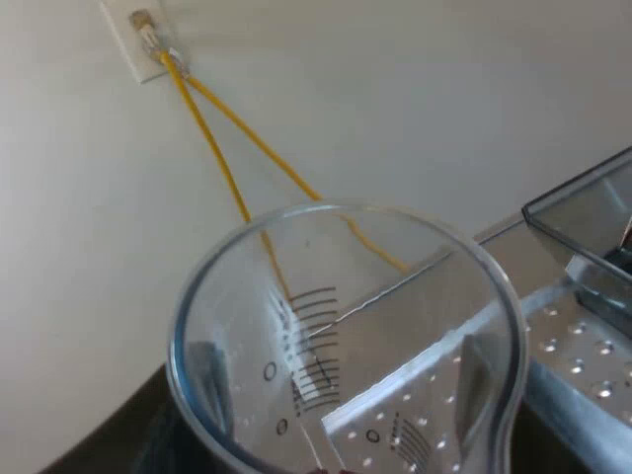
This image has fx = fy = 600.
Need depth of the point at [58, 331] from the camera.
97.1 cm.
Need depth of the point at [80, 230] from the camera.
91.9 cm.
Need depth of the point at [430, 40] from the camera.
103.7 cm.
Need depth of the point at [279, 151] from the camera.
100.1 cm.
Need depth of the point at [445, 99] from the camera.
109.6 cm.
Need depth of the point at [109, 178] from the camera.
90.5 cm.
